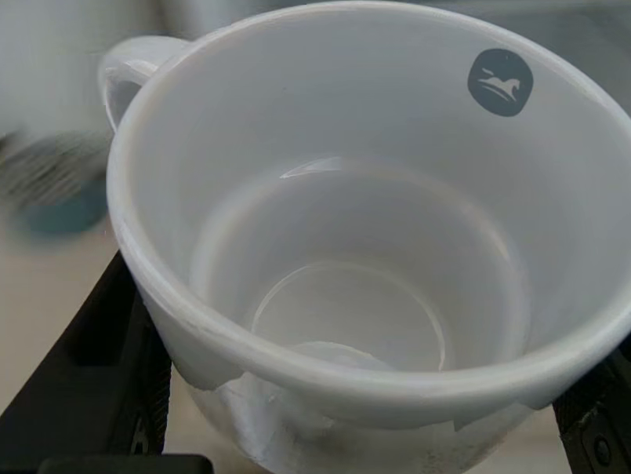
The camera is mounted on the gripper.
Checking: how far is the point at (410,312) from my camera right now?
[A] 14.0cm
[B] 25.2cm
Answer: [A]
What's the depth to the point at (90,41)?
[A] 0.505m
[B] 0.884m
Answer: [A]
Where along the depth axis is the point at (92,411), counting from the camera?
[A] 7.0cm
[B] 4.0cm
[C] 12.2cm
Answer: [A]
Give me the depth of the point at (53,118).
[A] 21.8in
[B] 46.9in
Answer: [A]
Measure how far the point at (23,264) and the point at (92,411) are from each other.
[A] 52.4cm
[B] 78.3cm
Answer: [A]
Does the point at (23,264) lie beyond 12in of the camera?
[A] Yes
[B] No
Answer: [A]
